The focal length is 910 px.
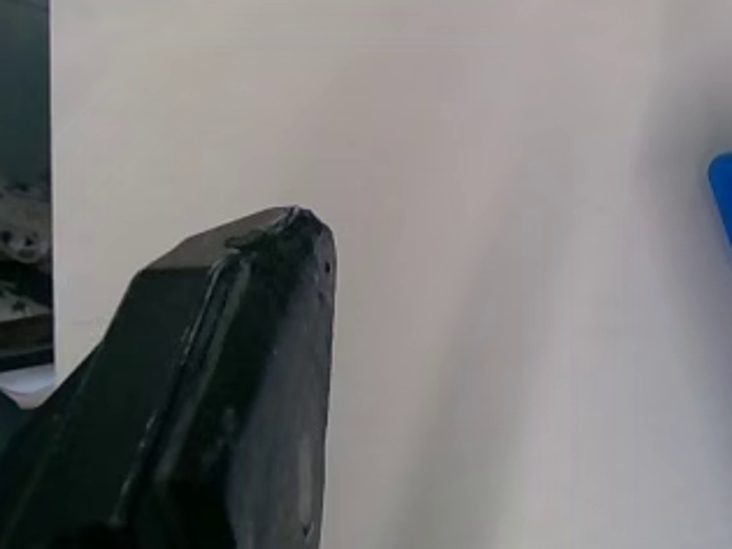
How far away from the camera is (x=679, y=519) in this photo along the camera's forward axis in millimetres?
227

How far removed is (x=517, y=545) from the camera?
0.745ft

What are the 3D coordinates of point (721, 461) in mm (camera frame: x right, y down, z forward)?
(93, 49, 233)

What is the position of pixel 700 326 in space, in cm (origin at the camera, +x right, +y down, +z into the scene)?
(9.5, 1.5, 25.2)

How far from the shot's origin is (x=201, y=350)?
68 mm

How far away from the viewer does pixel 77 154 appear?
29.1cm

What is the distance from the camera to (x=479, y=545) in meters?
0.227

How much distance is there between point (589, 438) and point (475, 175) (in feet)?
0.291

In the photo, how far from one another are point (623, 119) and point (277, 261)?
0.233 metres

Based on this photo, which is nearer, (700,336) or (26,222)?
(700,336)

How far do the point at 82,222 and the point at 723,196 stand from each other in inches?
7.41

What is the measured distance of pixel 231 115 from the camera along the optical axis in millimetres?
298

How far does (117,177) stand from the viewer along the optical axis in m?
0.287

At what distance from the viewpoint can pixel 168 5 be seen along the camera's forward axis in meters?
0.324

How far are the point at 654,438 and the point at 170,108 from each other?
180 millimetres

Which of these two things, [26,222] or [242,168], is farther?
[26,222]

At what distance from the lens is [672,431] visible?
239 mm

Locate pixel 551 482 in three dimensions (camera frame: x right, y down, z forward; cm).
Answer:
(4.8, 5.3, 23.5)

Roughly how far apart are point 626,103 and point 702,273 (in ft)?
0.217

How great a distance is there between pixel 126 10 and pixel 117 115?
0.156ft
